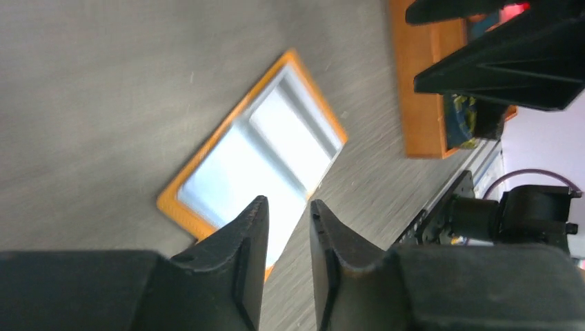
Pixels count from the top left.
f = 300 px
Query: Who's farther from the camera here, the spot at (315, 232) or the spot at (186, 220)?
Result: the spot at (186, 220)
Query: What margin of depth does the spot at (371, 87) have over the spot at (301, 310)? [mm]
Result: approximately 61mm
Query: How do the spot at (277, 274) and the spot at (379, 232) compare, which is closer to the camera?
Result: the spot at (277, 274)
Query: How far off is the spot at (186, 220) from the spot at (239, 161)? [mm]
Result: approximately 54mm
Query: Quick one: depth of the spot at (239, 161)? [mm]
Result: approximately 216mm
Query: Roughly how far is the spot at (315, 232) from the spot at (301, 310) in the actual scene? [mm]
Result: approximately 201mm
